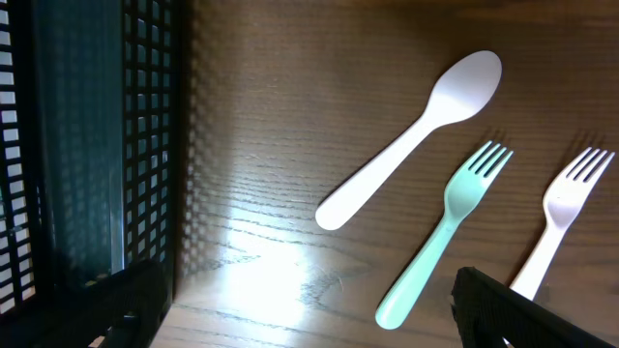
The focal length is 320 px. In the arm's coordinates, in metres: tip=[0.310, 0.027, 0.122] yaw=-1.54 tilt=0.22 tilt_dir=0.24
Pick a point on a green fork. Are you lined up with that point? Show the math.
Green fork: pixel (440, 241)
Going straight down, the gripper lands at: (316, 181)
Offset right in the picture ≈ 0.091 m
Offset up in the picture ≈ -0.041 m
Picture right, in the arm's axes = (cos(yaw), sin(yaw)) = (cos(-1.54), sin(-1.54)) = (0.031, -1.000)
Picture up, in the arm's axes = (-sin(yaw), cos(yaw)) = (1.000, 0.031)
Move = offset right · picture right + offset up · picture up = 0.091 · (0.031, -1.000) + (-0.041) · (1.000, 0.031) = (-0.038, -0.092) m
New position = tip + move = (0.310, 0.027) + (-0.038, -0.092) = (0.272, -0.065) m
Distance to move = √((-0.038)² + (-0.092)²) = 0.100 m
Lined up (within 0.02 m)? 0.100 ≥ 0.02, so no
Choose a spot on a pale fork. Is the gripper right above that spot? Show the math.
Pale fork: pixel (560, 222)
Going straight down, the gripper lands at: (316, 181)
Offset right in the picture ≈ 0.171 m
Offset up in the picture ≈ -0.024 m
Picture right, in the arm's axes = (cos(yaw), sin(yaw)) = (cos(-1.54), sin(-1.54)) = (0.031, -1.000)
Picture up, in the arm's axes = (-sin(yaw), cos(yaw)) = (1.000, 0.031)
Move = offset right · picture right + offset up · picture up = 0.171 · (0.031, -1.000) + (-0.024) · (1.000, 0.031) = (-0.019, -0.172) m
New position = tip + move = (0.310, 0.027) + (-0.019, -0.172) = (0.291, -0.145) m
Distance to move = √((-0.019)² + (-0.172)²) = 0.173 m
Lined up (within 0.02 m)? 0.173 ≥ 0.02, so no
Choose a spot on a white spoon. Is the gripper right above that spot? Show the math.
White spoon: pixel (416, 135)
Going straight down, the gripper lands at: (316, 181)
Offset right in the picture ≈ 0.068 m
Offset up in the picture ≈ 0.035 m
Picture right, in the arm's axes = (cos(yaw), sin(yaw)) = (cos(-1.54), sin(-1.54)) = (0.031, -1.000)
Picture up, in the arm's axes = (-sin(yaw), cos(yaw)) = (1.000, 0.031)
Move = offset right · picture right + offset up · picture up = 0.068 · (0.031, -1.000) + 0.035 · (1.000, 0.031) = (0.037, -0.067) m
New position = tip + move = (0.310, 0.027) + (0.037, -0.067) = (0.347, -0.040) m
Distance to move = √(0.037² + (-0.067)²) = 0.077 m
Lined up (within 0.02 m)? 0.077 ≥ 0.02, so no
